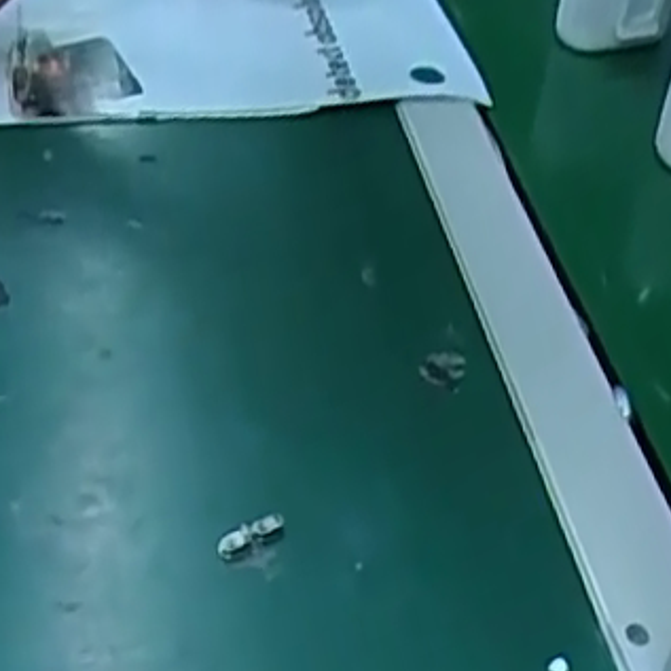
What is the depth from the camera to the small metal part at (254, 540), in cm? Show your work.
Opposite edges: (218, 554), (283, 517)
True span across the view ≈ 2.6 cm
Apparent span = sqrt((283 - 218)^2 + (554 - 517)^2) = 75 px
Focal length ≈ 1230 px
Distance = focal length * true span / apparent span = 1230 * 2.6 / 75 = 42.6 cm
